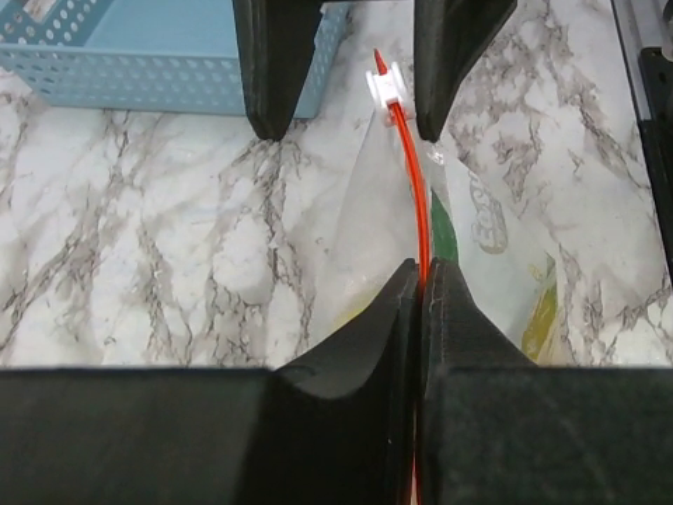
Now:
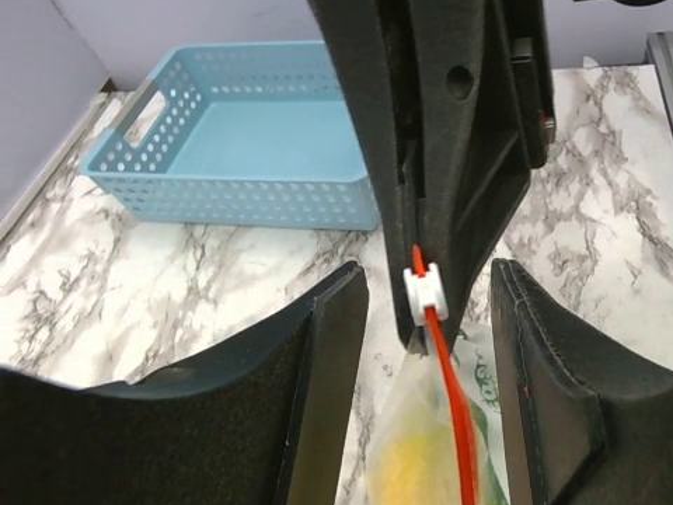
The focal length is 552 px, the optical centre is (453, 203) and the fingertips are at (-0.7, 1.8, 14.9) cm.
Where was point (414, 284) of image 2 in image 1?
[375, 82]
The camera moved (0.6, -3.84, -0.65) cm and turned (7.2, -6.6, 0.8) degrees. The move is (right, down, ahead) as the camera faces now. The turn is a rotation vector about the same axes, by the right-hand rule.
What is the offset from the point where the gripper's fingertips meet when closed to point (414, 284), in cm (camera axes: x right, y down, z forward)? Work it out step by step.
Same point in image 1: (375, 82)
Lens distortion: small
With the camera's turn undone = (375, 82) rotated by (-7.2, 6.6, -0.8) degrees = (439, 155)
Disparity in y = 155 - 284 = -129 px
Pixels from centre = 155 - 203 = -48 px
Depth = (focal length * move down - pixels from centre * move ahead) / disparity = (552 * (-3.84) - (-48) * (-0.65)) / (-129) = (-2119.68 - 31.2) / (-129) = -2150.88 / (-129) = 16.7 cm
Right of the camera = (x - centre x) * depth / focal length = (414 - 453) * 16.7 / 552 = -1.2 cm
Down from the camera = (y - centre y) * depth / focal length = (284 - 203) * 16.7 / 552 = 2.5 cm
From the fingertips = (right, down, depth) - fingertips = (-1.2, 2.5, 16.7) - (-0.7, 1.8, 14.9) = (-0.5, 0.7, 1.8) cm
Between the fingers? maybe
